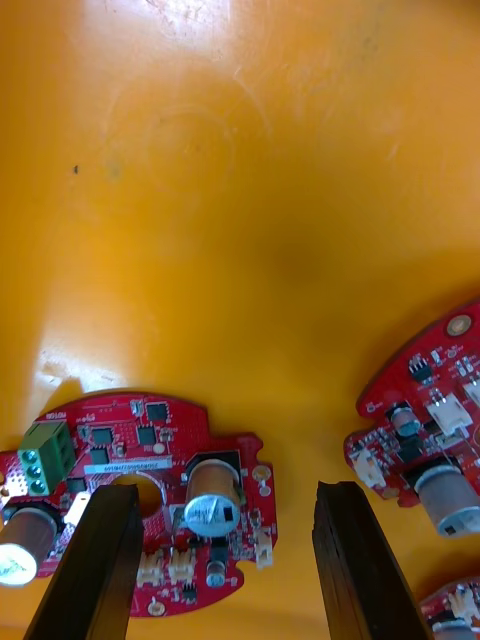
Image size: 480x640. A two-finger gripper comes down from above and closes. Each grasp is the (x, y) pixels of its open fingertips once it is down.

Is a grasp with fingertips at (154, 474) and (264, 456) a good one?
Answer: Yes

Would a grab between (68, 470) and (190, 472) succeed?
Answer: No

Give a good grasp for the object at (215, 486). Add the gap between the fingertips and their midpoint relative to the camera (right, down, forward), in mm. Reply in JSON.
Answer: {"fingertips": [[152, 479], [274, 487]], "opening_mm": 38, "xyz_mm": [-5, 54, 122]}

